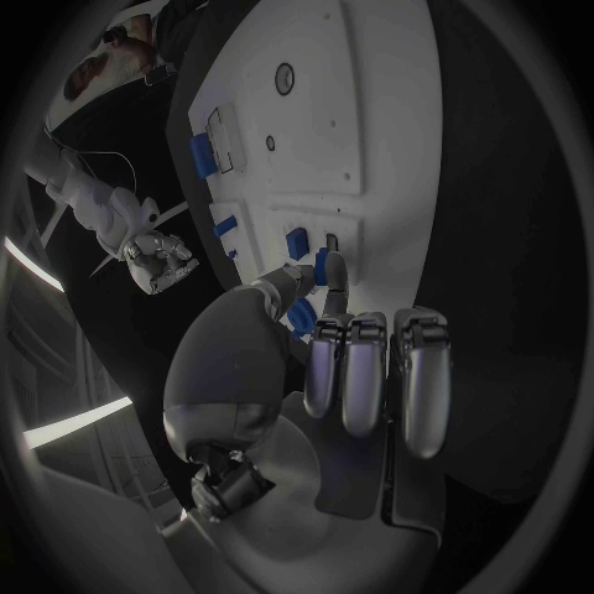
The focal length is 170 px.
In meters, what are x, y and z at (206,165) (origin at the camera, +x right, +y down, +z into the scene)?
(-0.147, -0.169, 0.209)

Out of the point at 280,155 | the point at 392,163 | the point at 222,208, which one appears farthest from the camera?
the point at 222,208

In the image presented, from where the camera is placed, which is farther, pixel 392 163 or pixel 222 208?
pixel 222 208

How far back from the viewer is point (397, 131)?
0.069 meters

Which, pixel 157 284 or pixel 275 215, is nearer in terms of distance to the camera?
pixel 275 215

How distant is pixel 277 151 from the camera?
12.8cm

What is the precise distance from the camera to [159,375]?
908mm

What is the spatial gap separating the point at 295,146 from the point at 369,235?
0.274 feet

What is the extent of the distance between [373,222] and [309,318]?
0.140 meters

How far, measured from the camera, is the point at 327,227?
13.5cm

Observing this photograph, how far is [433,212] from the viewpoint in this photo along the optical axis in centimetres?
7.7

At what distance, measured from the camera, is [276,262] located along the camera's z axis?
0.240 meters

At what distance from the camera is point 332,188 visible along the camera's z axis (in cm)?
11.4

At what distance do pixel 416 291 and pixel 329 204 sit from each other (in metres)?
0.090

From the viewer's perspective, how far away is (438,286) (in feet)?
0.323

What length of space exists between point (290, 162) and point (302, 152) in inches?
0.65

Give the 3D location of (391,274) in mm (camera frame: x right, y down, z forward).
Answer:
(74, -15, 121)
